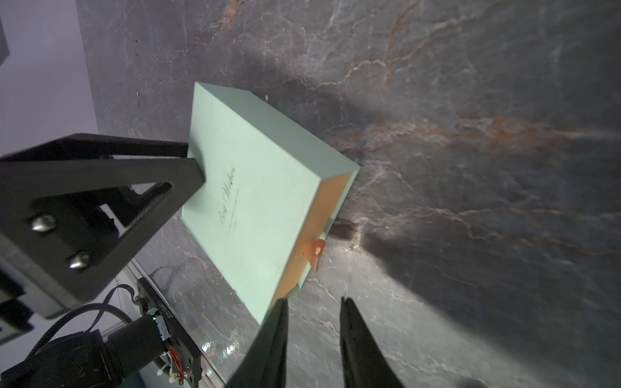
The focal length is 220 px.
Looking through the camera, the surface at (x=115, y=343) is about 11 in away.
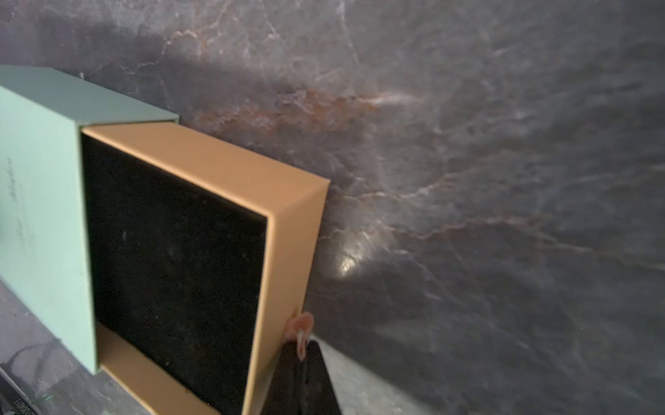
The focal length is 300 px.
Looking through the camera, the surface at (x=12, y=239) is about 4 in away.
